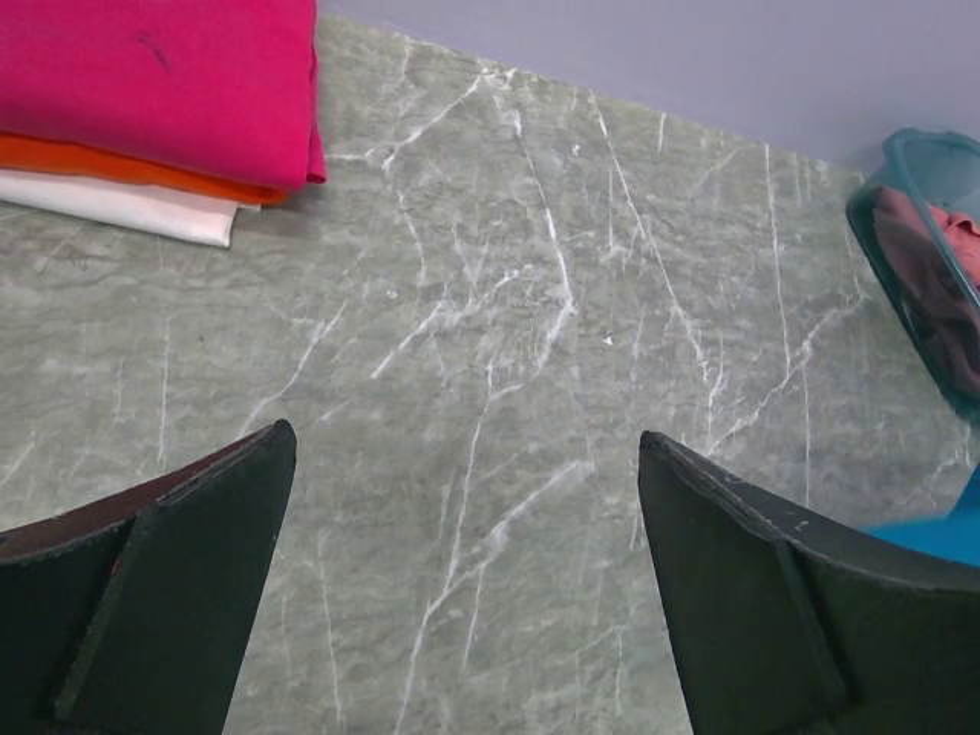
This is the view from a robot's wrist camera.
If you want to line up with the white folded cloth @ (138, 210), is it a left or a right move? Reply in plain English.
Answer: To line up with the white folded cloth @ (138, 210), the gripper must shift left.
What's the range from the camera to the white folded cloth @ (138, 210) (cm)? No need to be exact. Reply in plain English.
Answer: The distance between the lens and the white folded cloth @ (138, 210) is 36 cm.
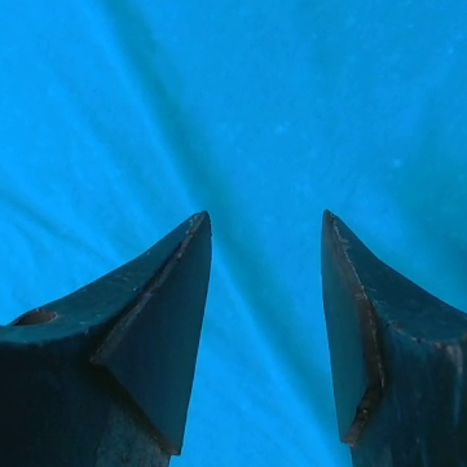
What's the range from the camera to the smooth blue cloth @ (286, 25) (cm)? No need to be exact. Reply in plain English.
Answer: The distance between the lens and the smooth blue cloth @ (286, 25) is 21 cm.
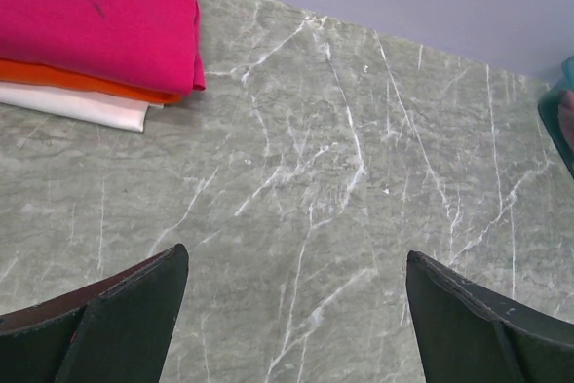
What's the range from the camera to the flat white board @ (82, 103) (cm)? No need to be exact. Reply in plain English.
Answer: The distance between the lens and the flat white board @ (82, 103) is 36 cm.
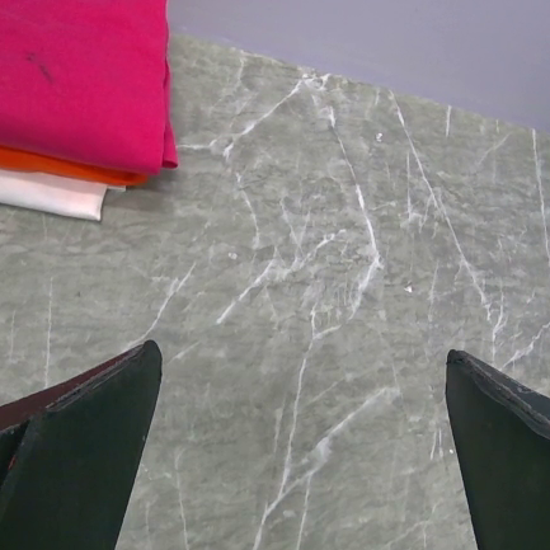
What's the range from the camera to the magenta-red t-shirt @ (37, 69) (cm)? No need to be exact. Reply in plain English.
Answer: The distance between the lens and the magenta-red t-shirt @ (37, 69) is 34 cm.
